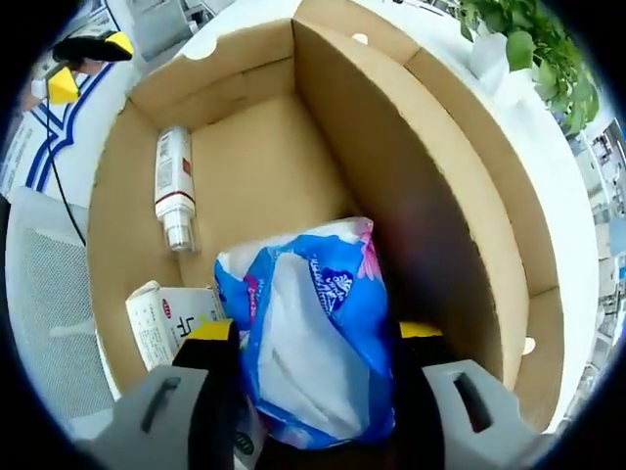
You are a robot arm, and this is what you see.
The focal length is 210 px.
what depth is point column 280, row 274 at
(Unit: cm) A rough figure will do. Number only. 8
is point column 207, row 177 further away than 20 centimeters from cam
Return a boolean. false
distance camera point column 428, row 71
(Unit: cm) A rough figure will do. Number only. 15
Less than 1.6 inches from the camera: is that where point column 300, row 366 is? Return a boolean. false
